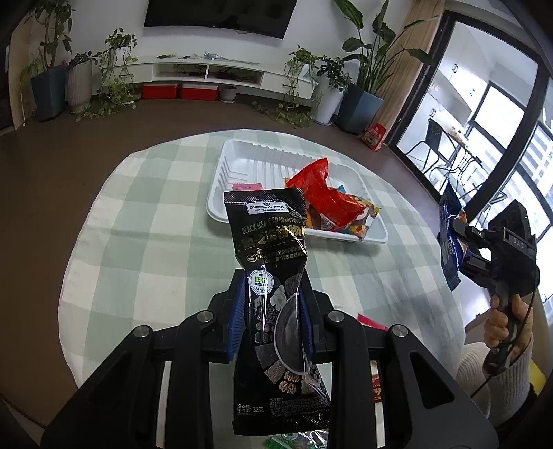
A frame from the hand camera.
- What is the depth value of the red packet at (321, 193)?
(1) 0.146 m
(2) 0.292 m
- (2) 0.292 m
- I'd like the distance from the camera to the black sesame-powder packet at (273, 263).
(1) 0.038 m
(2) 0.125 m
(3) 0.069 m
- (2) 0.125 m
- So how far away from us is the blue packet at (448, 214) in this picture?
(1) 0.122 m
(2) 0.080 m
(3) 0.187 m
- (3) 0.187 m
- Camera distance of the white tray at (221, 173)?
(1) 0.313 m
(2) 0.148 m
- (1) 0.313 m
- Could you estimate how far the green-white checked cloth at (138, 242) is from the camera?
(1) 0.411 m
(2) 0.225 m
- (2) 0.225 m
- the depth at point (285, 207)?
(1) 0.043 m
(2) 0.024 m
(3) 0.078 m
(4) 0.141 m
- (4) 0.141 m
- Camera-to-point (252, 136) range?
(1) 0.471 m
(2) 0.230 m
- (1) 0.471 m
